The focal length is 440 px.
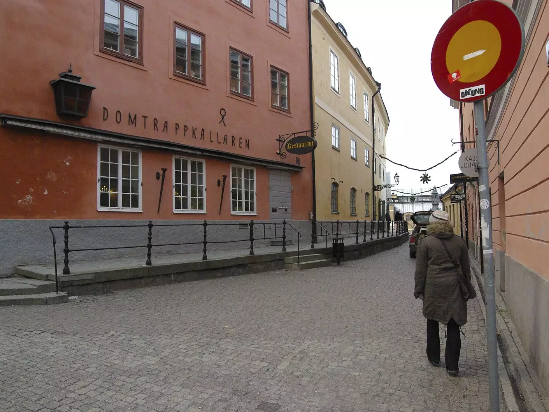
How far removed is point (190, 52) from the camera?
13574mm

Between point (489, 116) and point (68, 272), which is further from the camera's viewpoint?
point (489, 116)

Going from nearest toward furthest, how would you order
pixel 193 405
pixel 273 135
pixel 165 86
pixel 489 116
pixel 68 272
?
pixel 193 405 → pixel 68 272 → pixel 489 116 → pixel 165 86 → pixel 273 135

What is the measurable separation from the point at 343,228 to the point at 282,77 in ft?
28.4

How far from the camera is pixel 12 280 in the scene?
8368 mm

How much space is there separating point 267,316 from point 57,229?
5589 mm

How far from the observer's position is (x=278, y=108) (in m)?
17.0

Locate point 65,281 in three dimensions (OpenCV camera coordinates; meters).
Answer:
(-3.75, 1.35, 7.90)

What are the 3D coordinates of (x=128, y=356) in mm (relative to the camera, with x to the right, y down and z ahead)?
(-1614, 1663, 4907)

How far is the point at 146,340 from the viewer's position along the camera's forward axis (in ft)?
18.0

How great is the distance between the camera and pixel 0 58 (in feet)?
29.9

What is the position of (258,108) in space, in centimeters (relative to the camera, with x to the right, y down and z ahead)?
(-59, -348, 1594)

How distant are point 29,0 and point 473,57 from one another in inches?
393

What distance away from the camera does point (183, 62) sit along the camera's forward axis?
13.4 metres

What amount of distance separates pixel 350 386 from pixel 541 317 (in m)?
1.95

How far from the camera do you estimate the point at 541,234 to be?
4685 mm

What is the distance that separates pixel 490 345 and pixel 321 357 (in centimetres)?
230

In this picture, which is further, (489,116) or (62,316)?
(489,116)

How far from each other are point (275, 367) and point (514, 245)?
14.3ft

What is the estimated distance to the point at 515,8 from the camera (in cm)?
610

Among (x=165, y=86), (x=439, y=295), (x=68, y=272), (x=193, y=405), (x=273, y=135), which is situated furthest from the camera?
(x=273, y=135)

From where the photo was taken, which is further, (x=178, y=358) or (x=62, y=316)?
(x=62, y=316)

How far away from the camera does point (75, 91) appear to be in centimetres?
996
